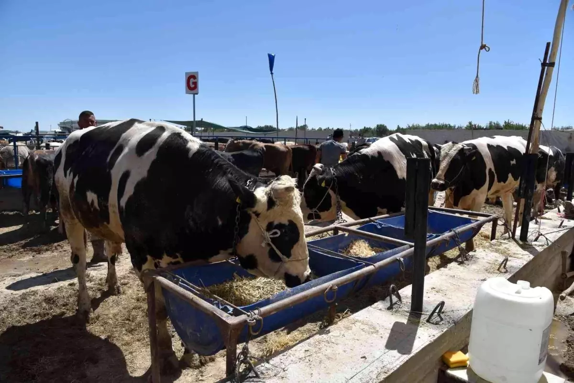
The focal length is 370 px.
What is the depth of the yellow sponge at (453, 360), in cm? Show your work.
Edges: (442, 360), (468, 357)
True size ≈ 18.0 cm
Apparent size = √((468 - 442)² + (360 - 357)²) = 26 px
Depth = focal length × true size / apparent size = 370 × 18.0 / 26 = 256.2 cm
